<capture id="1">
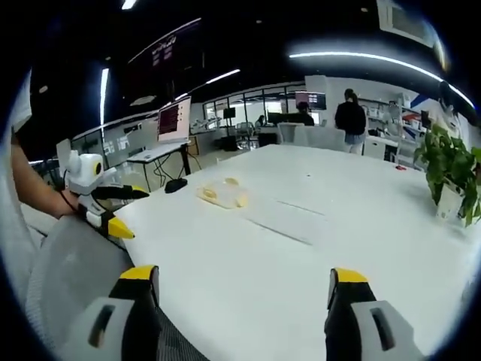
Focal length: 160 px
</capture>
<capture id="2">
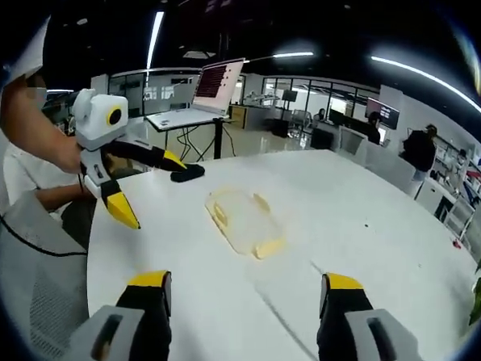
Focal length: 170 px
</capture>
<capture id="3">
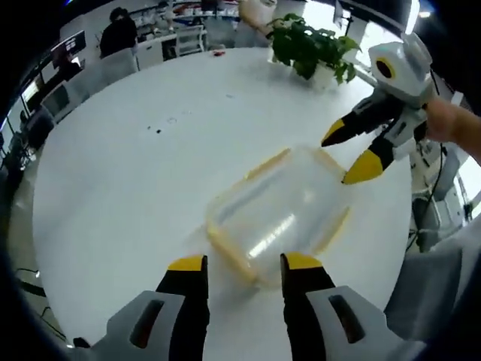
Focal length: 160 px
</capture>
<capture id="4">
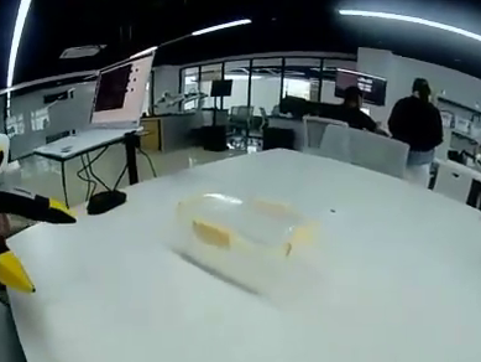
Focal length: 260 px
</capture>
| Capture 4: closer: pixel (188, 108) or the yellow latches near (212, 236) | the yellow latches near (212, 236) |
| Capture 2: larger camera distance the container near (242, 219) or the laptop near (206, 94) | the laptop |
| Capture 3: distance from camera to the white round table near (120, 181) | 22 cm |
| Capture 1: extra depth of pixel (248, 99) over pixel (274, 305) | 486 cm |
